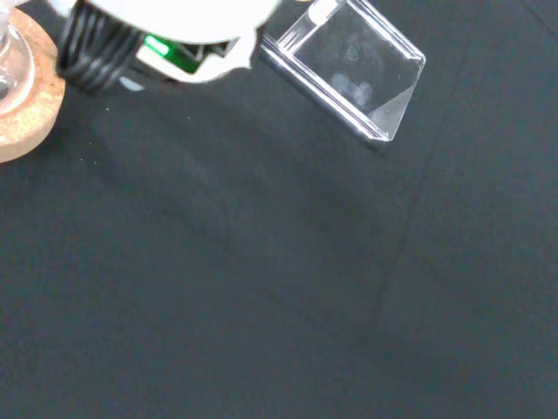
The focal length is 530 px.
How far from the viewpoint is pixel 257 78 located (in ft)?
1.186

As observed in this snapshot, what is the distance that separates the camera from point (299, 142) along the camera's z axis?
0.368 metres

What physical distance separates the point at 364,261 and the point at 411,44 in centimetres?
19.3

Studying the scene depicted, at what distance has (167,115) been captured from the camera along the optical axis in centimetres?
32.2

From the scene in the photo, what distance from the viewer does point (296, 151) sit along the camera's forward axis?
36.4 cm

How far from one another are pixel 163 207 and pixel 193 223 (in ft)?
0.065

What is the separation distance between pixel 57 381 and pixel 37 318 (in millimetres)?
33

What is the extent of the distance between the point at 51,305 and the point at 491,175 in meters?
0.362

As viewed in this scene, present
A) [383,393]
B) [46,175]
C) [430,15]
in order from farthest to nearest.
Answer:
[430,15], [383,393], [46,175]

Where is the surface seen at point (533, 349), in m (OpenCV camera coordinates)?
(0.205, 0.114, 0.439)

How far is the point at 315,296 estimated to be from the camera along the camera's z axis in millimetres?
346

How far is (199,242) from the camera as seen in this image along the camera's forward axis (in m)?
0.315

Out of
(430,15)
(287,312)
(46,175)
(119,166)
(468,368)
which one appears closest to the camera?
(46,175)

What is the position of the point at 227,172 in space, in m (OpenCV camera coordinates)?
(-0.034, -0.024, 0.334)

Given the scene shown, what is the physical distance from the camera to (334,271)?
0.358 metres

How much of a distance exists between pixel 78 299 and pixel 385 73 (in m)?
0.283

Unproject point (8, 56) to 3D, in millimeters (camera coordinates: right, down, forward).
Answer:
(-125, -71, 246)

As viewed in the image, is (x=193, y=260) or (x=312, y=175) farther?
(x=312, y=175)

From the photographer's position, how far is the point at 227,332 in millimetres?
311

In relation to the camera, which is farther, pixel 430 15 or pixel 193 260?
pixel 430 15

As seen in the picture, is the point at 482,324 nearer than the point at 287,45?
No

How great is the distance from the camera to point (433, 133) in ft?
1.435

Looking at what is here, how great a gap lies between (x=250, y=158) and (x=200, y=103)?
4.7cm
